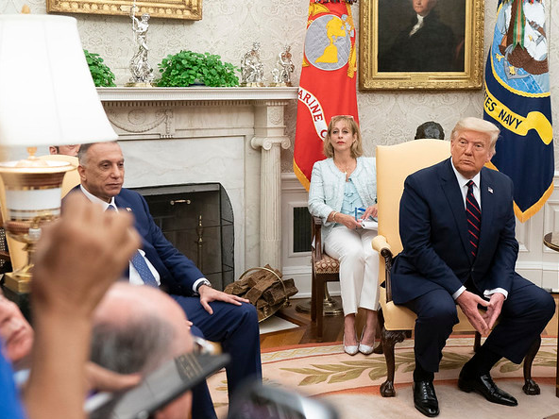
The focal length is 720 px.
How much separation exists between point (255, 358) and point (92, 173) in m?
1.06

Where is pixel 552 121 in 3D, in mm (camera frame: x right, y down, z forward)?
(2126, -687, 5569)

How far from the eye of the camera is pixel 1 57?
1.83m

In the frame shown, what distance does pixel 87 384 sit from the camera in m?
0.80

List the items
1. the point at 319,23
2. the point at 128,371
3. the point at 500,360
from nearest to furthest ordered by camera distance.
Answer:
the point at 128,371
the point at 500,360
the point at 319,23

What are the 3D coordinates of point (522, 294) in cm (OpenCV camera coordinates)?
(121, 43, 357)

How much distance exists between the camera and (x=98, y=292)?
76 cm

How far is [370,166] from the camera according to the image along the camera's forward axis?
485 cm

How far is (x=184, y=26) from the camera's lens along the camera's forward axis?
5.16 meters

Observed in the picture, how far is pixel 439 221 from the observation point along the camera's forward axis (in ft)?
11.8

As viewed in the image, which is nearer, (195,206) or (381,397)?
(381,397)

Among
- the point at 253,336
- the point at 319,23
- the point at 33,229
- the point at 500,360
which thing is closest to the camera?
the point at 33,229

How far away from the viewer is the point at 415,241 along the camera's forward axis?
3.60 m

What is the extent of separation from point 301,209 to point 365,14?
62.4 inches

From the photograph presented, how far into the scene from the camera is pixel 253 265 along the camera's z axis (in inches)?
220

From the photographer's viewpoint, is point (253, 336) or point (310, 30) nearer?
point (253, 336)

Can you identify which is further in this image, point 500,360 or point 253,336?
point 500,360

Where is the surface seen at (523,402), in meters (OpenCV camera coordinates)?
(1.22, 0.96, 3.58)

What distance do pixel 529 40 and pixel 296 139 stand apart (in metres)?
1.78

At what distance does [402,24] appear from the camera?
5.56 metres

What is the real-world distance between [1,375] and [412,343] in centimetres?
399

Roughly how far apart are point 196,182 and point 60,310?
4548 mm

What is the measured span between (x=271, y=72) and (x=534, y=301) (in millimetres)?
2776
